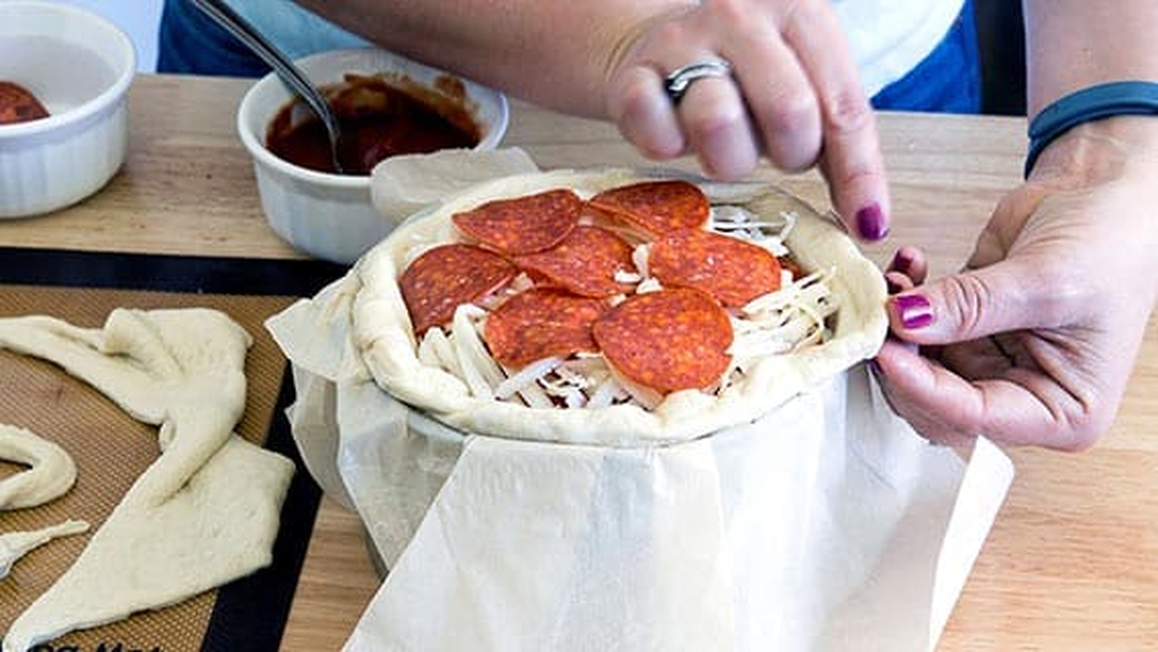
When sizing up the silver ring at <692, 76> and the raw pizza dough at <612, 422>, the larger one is the raw pizza dough.
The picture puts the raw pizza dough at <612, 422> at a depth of 65 centimetres.
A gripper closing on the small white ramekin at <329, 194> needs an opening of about 8 centimetres.
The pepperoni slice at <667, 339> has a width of 4 centimetres.
